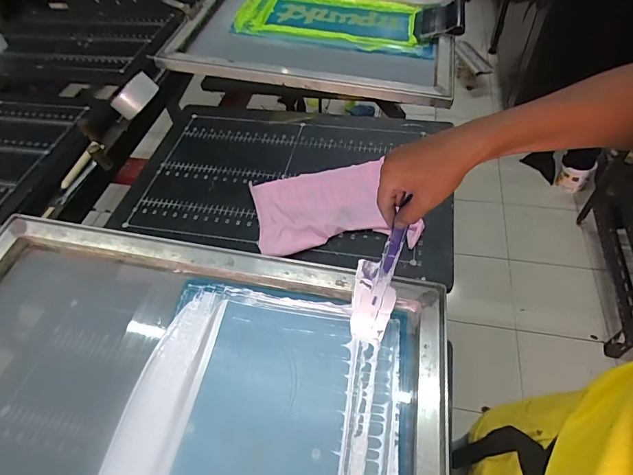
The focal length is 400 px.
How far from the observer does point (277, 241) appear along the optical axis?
643 millimetres

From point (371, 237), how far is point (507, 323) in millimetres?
940

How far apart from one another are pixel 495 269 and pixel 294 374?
1.181 metres

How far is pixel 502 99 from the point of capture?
2.124 m

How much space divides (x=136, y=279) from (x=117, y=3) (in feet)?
3.540

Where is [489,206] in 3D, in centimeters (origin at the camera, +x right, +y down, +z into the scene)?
(71.3, -12.9, 165.5)

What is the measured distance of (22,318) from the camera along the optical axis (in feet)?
1.848

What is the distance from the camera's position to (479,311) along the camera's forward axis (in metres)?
1.379

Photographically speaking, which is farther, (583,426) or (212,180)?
(212,180)

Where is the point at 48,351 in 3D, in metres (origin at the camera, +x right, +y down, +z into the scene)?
(-0.378, 0.160, 0.565)

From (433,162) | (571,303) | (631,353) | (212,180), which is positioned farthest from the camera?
(571,303)

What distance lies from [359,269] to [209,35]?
79.8 centimetres

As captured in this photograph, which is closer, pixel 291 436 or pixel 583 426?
pixel 583 426

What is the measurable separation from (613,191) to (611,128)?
137.7 centimetres

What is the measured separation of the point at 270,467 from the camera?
17.48 inches

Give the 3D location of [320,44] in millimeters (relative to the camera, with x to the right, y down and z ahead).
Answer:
(9, -468, 970)

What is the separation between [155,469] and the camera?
0.448 meters

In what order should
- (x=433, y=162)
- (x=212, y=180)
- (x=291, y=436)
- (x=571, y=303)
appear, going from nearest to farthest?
(x=433, y=162) < (x=291, y=436) < (x=212, y=180) < (x=571, y=303)

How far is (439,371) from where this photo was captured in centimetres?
48.6

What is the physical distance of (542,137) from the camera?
37.9cm

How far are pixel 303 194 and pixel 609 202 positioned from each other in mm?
1369

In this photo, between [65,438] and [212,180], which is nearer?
[65,438]

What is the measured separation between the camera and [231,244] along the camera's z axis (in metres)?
0.662
